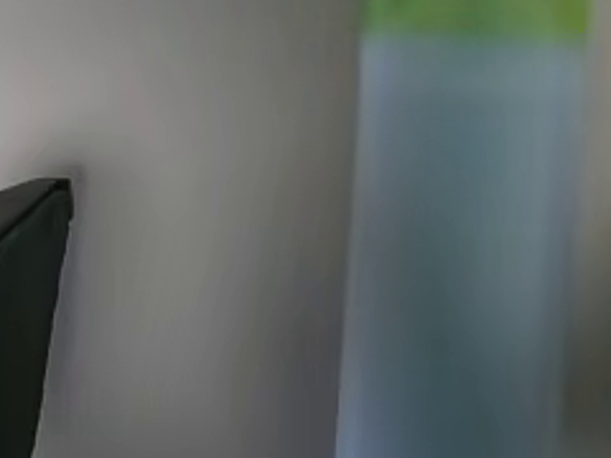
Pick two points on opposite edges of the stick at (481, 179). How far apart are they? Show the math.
Real span: about 2.5 cm
Edges: (355, 171), (578, 186)
Span in pixels = sqrt((578 - 355)^2 + (186 - 171)^2) = 224 px
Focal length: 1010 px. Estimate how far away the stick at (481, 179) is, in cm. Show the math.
Distance from the camera = focal length * real span / span in pixels = 1010 * 2.5 / 224 = 11.3 cm
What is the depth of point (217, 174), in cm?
12.0
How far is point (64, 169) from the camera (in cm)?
12.2
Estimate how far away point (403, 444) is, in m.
0.111
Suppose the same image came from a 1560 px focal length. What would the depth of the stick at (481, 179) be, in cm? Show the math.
Distance from the camera = focal length * real span / span in pixels = 1560 * 2.5 / 224 = 17.4 cm
